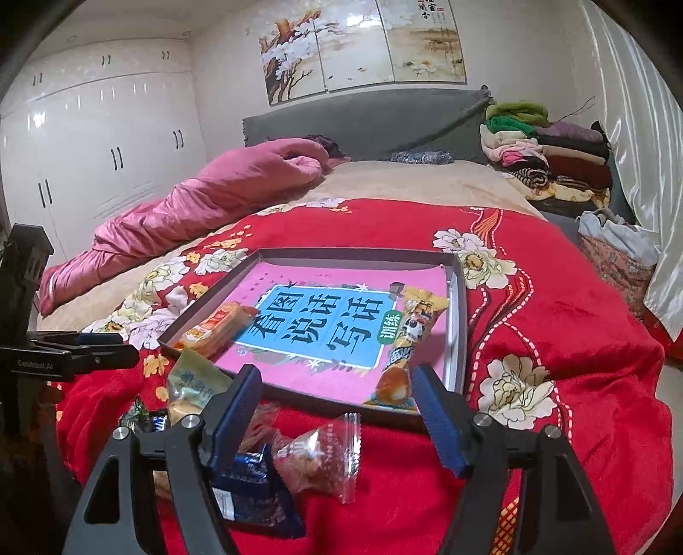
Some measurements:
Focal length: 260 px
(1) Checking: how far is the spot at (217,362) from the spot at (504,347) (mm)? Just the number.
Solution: 273
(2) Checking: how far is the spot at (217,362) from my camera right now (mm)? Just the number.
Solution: 246
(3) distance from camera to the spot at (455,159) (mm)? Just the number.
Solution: 1583
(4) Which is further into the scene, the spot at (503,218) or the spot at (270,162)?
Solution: spot at (270,162)
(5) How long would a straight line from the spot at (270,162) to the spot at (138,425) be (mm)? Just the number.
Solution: 856
